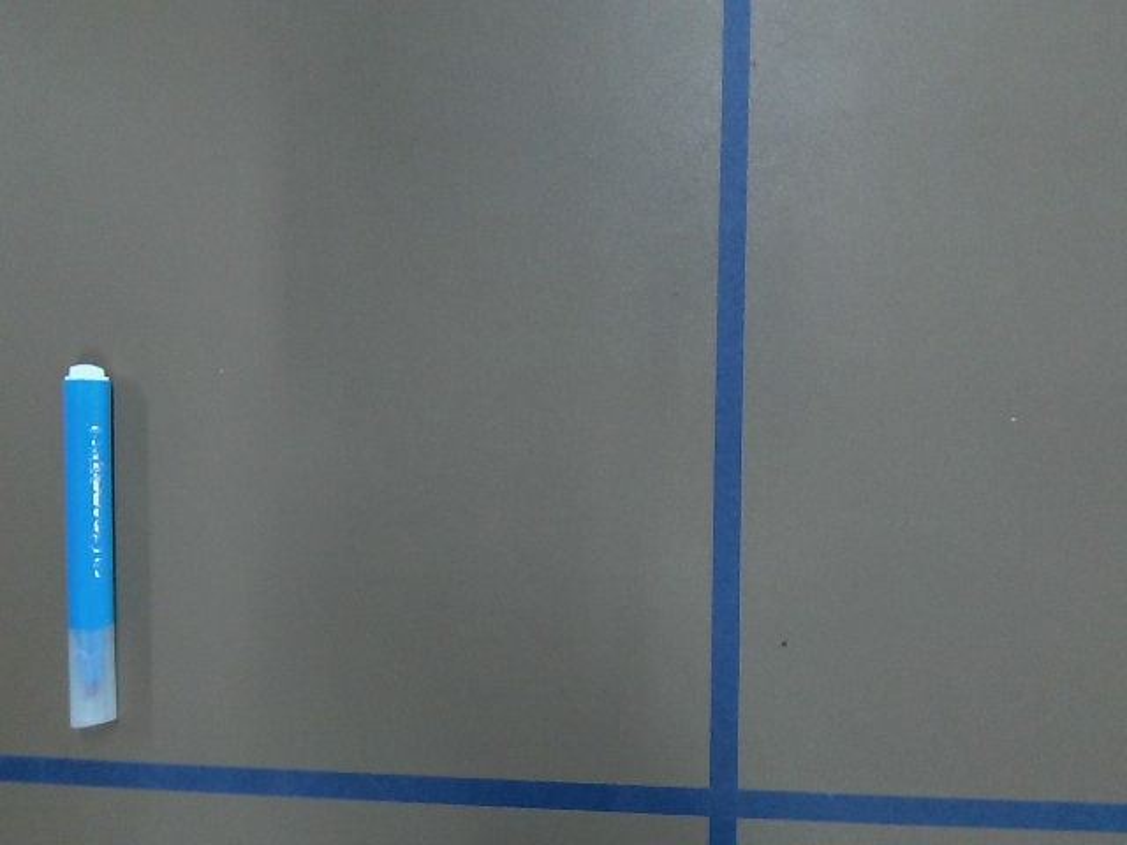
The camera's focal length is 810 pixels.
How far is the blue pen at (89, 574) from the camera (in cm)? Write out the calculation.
Real size ≈ 13.4 cm
Endpoints: (87, 365), (92, 724)
Size in pixels = √((92 - 87)² + (724 - 365)²) = 359 px
Depth = focal length × real size / size in pixels = 810 × 13.4 / 359 = 30.2 cm
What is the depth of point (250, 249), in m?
0.315
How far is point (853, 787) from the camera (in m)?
0.290
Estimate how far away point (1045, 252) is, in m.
0.296
